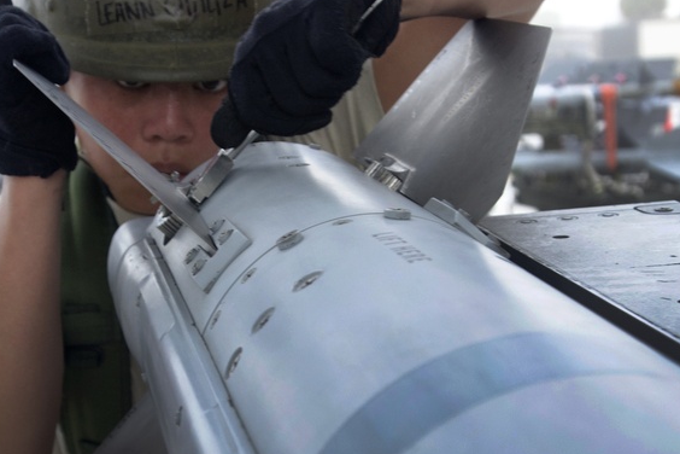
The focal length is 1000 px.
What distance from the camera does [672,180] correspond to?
8471mm

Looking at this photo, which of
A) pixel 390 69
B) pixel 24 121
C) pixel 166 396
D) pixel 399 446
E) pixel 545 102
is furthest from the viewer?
pixel 545 102

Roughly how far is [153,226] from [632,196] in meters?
7.58

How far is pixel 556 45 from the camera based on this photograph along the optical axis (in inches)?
534

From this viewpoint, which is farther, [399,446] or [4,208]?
[4,208]

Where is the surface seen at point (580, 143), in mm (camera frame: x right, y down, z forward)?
(2125, -740, 8682)

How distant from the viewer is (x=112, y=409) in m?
1.48

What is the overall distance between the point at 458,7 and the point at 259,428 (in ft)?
2.68

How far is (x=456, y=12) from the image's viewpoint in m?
1.39

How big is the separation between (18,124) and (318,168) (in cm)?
37

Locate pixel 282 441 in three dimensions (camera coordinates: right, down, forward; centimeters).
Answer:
(-4, 14, 68)

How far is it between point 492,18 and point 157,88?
498 millimetres

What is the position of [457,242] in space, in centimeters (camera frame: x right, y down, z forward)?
(10, 1, 87)

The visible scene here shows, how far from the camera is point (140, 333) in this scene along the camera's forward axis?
1.15 meters

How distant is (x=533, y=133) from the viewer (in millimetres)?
8538

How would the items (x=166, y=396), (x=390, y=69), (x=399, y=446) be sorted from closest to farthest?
(x=399, y=446) < (x=166, y=396) < (x=390, y=69)

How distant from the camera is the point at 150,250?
1264 millimetres

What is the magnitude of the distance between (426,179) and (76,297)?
1.86 feet

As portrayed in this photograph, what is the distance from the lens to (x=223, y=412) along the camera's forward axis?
0.81 m

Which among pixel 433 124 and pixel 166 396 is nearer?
pixel 166 396

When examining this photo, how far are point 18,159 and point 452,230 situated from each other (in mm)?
594

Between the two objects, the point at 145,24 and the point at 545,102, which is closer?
the point at 145,24

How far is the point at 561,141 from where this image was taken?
9172 millimetres
